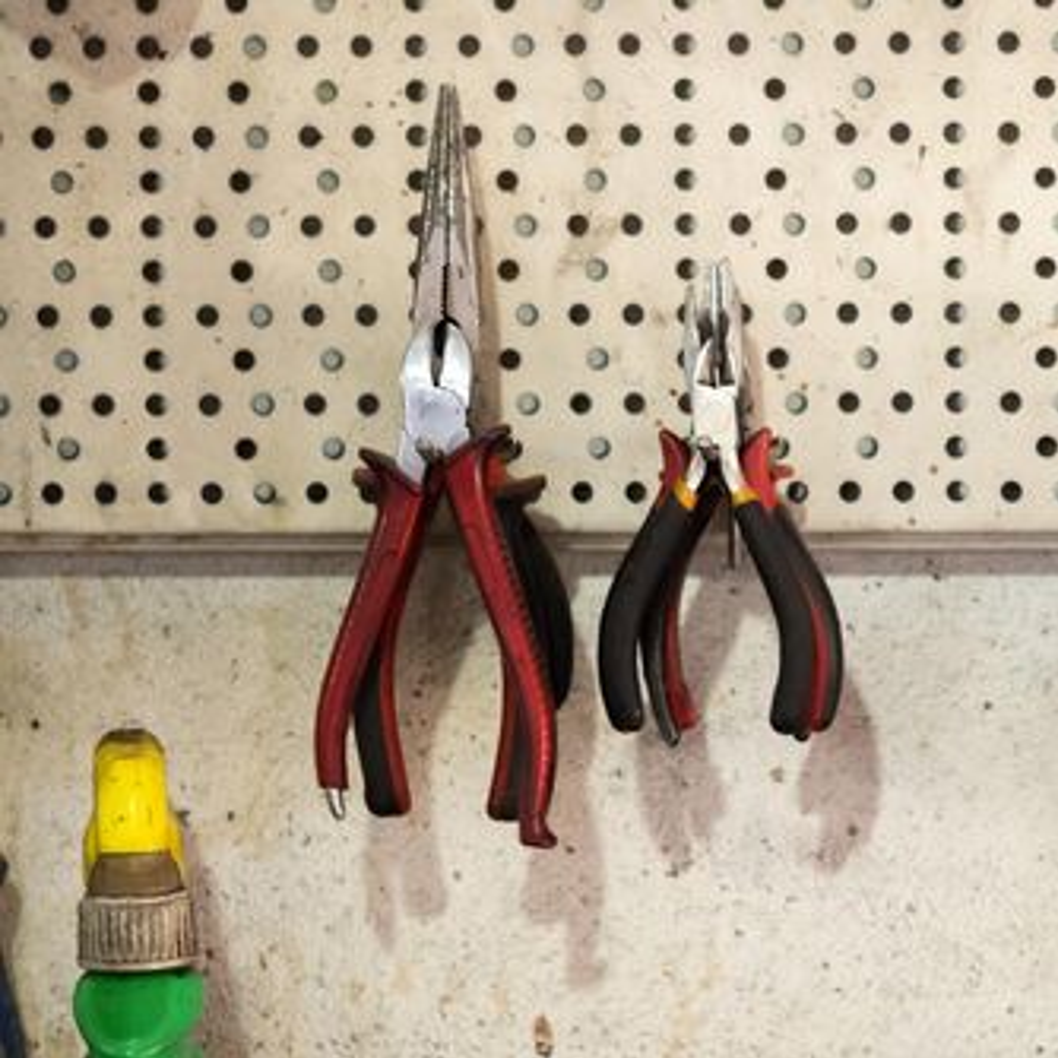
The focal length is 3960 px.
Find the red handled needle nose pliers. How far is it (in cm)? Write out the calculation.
Position in the image: (483, 536)
Edge pixels: (445, 87), (521, 841)
Apparent span = sqrt((521 - 445)^2 + (841 - 87)^2) = 758 px
Real span ≈ 20.4 cm
Depth = focal length * real span / apparent span = 3960 * 20.4 / 758 = 106.6 cm
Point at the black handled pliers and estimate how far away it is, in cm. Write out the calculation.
Position in the image: (679, 530)
Edge pixels: (698, 720), (717, 264)
Apparent span = sqrt((717 - 698)^2 + (720 - 264)^2) = 456 px
Real span ≈ 12.3 cm
Depth = focal length * real span / apparent span = 3960 * 12.3 / 456 = 106.8 cm
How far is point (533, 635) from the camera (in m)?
1.063
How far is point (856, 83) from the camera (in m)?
1.117
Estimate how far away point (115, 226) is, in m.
1.118
